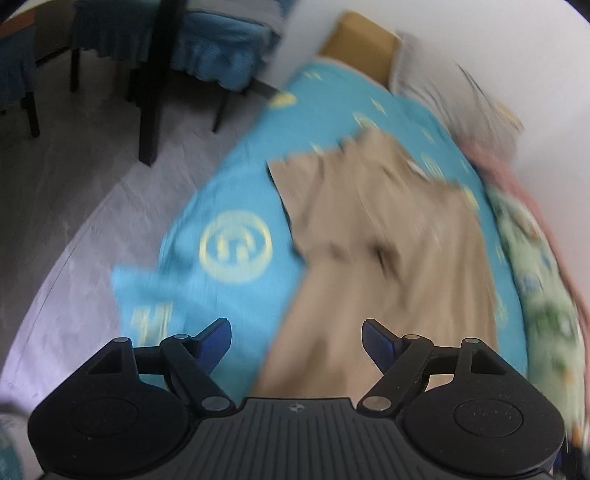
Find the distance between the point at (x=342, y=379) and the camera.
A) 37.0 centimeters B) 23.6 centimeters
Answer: B
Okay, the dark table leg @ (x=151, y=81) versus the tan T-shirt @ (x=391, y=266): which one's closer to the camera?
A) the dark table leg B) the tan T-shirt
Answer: B
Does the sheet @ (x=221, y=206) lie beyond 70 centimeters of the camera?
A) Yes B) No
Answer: B
